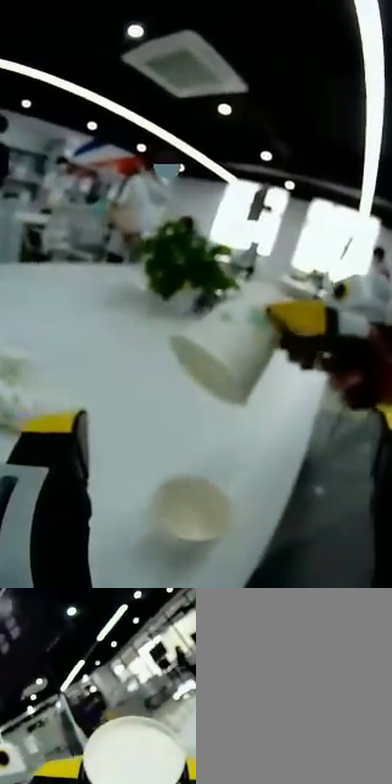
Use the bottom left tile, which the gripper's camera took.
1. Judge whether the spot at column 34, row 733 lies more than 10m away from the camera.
no
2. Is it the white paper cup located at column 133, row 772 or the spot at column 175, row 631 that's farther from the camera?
The spot at column 175, row 631.
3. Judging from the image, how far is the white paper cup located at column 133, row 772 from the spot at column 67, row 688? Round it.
approx 5.7m
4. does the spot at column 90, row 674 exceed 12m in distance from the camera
no
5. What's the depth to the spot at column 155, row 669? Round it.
Estimated at 5.1m.
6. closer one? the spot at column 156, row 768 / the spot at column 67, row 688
The closer one is the spot at column 156, row 768.
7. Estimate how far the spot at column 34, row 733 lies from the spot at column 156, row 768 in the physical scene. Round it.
5.9m or so.
